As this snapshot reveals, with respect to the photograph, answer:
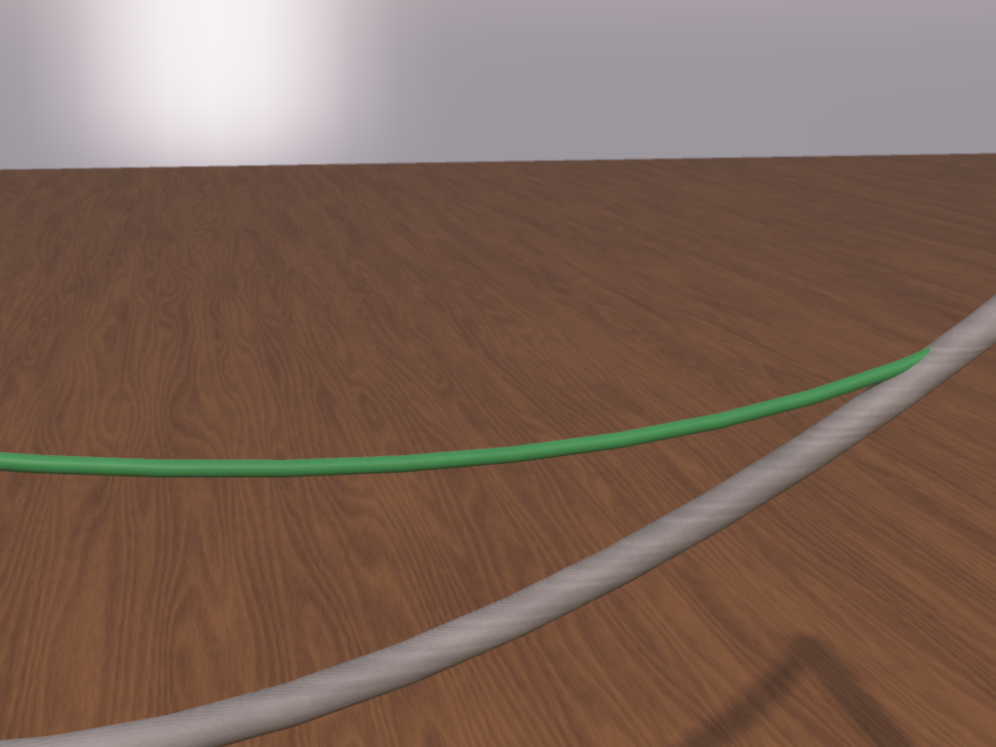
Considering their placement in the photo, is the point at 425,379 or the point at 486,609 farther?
the point at 425,379

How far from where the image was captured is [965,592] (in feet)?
3.421

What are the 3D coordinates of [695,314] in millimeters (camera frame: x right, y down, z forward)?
(224, -67, 2055)

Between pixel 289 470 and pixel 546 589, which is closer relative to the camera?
pixel 289 470

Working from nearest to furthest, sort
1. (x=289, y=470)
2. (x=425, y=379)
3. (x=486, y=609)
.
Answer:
(x=289, y=470)
(x=486, y=609)
(x=425, y=379)

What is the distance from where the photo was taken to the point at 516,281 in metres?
2.327

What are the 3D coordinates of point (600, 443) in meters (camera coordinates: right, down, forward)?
(0.022, 0.015, 0.392)

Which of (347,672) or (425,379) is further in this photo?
(425,379)

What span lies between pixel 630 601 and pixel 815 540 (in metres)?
0.177

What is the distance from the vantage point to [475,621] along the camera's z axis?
1.270 feet

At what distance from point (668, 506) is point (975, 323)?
81.6 centimetres

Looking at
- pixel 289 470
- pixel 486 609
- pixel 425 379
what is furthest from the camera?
pixel 425 379

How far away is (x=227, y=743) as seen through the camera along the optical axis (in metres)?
0.369

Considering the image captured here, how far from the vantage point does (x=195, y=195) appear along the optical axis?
3555mm

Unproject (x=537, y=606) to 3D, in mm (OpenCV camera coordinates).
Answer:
(8, 50, 390)

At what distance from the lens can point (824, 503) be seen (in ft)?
4.067

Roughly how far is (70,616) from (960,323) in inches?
27.20

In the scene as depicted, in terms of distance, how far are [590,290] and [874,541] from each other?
1.126m

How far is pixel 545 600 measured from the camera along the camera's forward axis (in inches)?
15.40

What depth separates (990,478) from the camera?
4.289ft

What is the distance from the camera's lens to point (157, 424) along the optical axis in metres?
1.494

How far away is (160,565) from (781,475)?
0.749 m

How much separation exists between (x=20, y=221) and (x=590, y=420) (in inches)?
72.16
